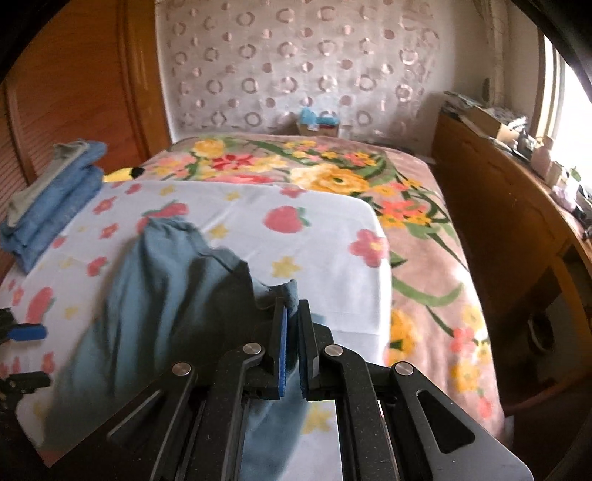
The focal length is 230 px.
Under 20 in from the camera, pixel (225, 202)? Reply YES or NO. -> YES.
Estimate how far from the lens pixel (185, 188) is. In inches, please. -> 12.8 in.
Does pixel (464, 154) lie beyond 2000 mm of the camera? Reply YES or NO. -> NO.
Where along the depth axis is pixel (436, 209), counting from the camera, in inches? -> 28.5 in.
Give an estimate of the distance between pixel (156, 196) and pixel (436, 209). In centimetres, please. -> 86.8 cm.
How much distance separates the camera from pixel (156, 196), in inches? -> 12.4 in.
